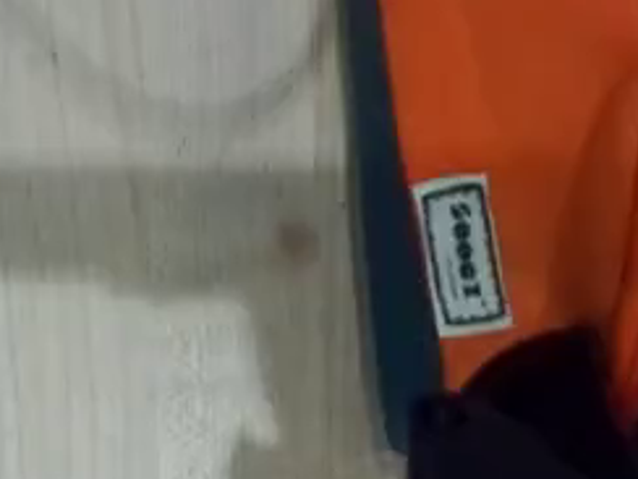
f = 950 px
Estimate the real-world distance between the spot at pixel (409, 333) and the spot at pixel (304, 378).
about 1.2 inches
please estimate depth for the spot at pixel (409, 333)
about 10.1 inches
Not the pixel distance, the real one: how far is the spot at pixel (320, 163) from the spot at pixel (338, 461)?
about 3.2 inches
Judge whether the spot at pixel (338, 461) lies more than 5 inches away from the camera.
yes
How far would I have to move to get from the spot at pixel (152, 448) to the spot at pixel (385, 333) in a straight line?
about 2.7 inches
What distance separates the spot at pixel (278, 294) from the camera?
about 10.3 inches
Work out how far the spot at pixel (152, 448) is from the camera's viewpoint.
about 10.1 inches
